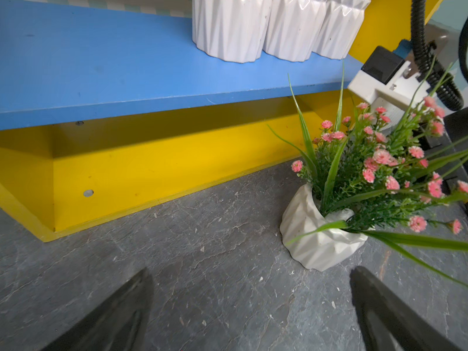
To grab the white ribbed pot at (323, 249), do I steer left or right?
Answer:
Right.
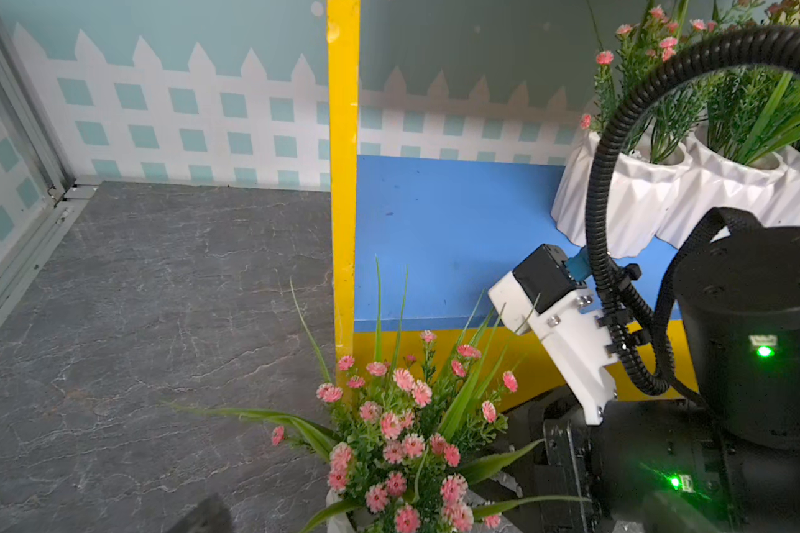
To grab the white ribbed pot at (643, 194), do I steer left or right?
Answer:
Right.
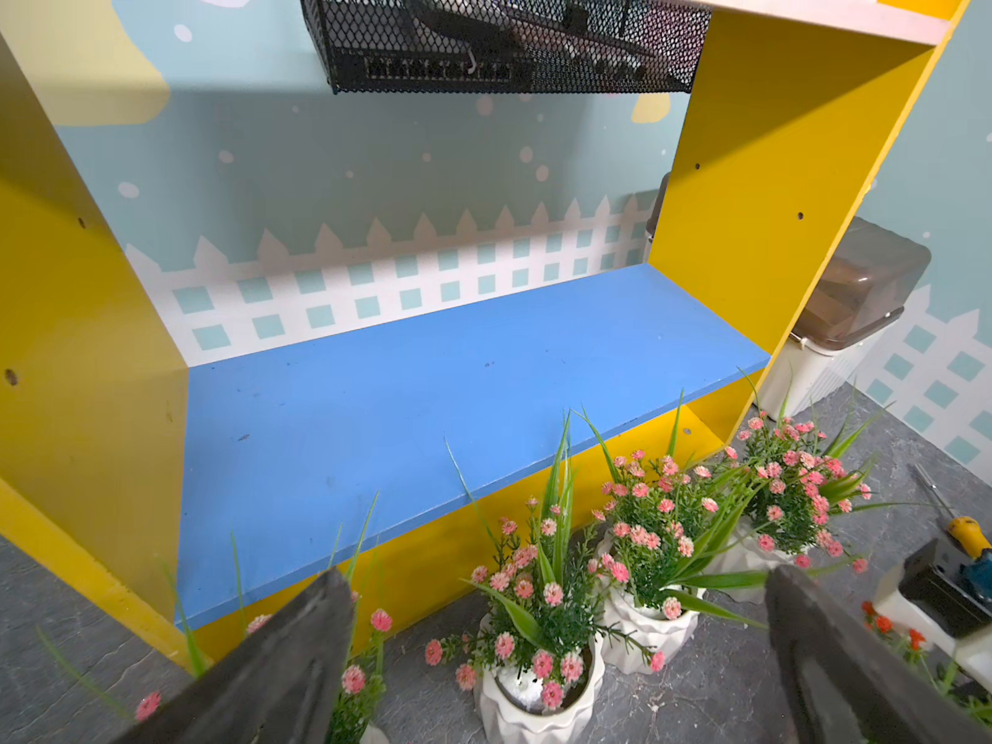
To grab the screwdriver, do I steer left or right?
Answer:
Right.
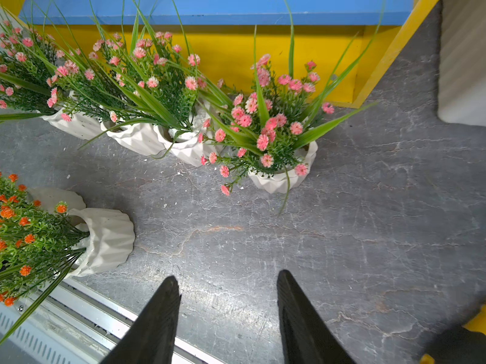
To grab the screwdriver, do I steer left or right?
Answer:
Right.
